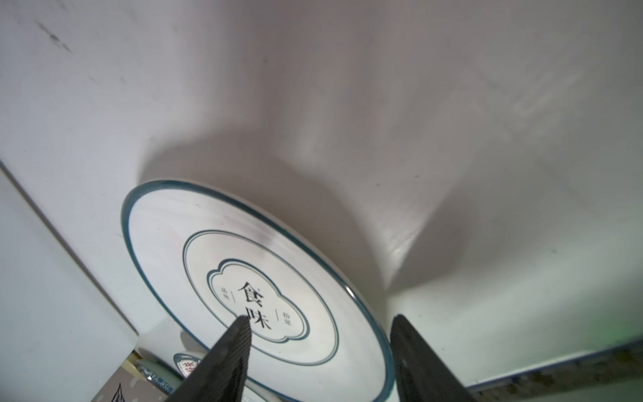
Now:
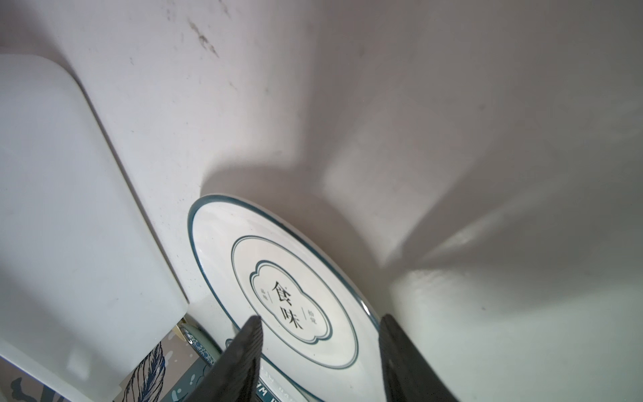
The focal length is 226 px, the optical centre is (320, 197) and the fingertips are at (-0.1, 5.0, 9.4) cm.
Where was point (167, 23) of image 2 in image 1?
[19, 28]
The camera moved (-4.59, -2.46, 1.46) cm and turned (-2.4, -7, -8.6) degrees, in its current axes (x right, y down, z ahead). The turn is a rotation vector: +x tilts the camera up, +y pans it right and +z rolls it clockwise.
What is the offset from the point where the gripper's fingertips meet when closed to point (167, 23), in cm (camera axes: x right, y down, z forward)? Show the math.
In image 1: (19, 28)
Lens distortion: small
Without the rotation = (19, 28) rotated by (2.4, 7, 8.6) degrees = (102, -1)
Shift in x = 102 - 167 = -65 px
Pixels from centre = 102 - 320 = -218 px
Depth = (focal length * move right - pixels from centre * move ahead) / shift = (226 * (-4.59) - (-218) * 1.46) / (-65) = (-1037.34 - (-318.28)) / (-65) = -719.06 / (-65) = 11.1 cm
Right of the camera ≈ -7.6 cm
Down from the camera ≈ -8.0 cm
From the fingertips = (right, down, depth) - fingertips = (-7.6, -8.0, 11.1) - (-0.1, 5.0, 9.4) = (-7.5, -13.0, 1.7) cm
If I closed now, would that point be between the fingertips? no
